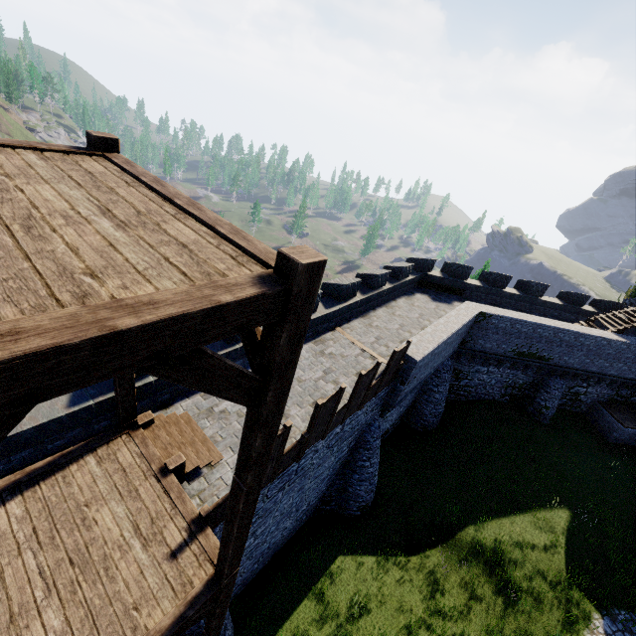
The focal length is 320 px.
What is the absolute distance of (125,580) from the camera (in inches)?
204

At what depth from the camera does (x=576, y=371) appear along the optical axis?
68.6ft

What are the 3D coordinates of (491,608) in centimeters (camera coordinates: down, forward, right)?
(1145, 1253, 683)

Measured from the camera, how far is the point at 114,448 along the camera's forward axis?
6.89 meters

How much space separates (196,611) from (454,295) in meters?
21.0

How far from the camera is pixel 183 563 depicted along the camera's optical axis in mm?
5543

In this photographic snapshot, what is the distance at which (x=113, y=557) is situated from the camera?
5387 mm

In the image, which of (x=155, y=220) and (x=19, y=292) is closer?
(x=19, y=292)

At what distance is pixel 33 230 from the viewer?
2236 millimetres

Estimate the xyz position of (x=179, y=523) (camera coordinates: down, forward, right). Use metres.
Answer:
(3.89, 6.04, -2.63)

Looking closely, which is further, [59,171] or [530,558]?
[530,558]

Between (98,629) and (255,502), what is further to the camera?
(98,629)

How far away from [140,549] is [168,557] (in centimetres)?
51

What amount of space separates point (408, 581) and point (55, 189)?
17.3 m

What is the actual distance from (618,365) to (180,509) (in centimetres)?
2653

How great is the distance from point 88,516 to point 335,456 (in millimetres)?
8356

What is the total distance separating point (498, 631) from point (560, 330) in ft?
49.5

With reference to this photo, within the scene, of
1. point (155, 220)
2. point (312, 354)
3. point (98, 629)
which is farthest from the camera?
point (312, 354)

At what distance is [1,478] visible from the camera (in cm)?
648

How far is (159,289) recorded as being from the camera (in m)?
2.03

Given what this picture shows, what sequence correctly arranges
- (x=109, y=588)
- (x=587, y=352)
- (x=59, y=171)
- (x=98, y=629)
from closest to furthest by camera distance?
(x=59, y=171) → (x=98, y=629) → (x=109, y=588) → (x=587, y=352)

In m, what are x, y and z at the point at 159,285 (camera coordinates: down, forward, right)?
(-0.21, 2.05, -1.02)

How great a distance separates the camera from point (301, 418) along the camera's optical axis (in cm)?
969
